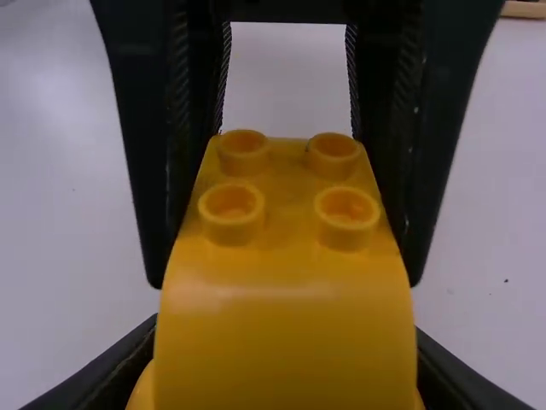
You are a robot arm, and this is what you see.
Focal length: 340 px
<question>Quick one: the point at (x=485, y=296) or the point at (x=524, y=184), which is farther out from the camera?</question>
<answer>The point at (x=524, y=184).</answer>
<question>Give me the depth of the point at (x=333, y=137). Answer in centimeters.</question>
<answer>6.7 cm.</answer>
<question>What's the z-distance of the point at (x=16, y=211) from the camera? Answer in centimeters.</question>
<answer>13.7 cm.</answer>
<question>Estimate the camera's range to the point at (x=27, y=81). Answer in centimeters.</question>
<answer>21.2 cm.</answer>
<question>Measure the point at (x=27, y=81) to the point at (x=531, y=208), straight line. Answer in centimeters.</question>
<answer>29.2 cm.</answer>
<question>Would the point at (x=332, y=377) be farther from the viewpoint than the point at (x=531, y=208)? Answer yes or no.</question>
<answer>No.</answer>
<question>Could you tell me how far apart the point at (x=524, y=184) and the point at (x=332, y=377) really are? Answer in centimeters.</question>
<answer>16.4 cm.</answer>
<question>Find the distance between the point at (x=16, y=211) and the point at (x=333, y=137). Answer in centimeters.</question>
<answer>13.8 cm.</answer>
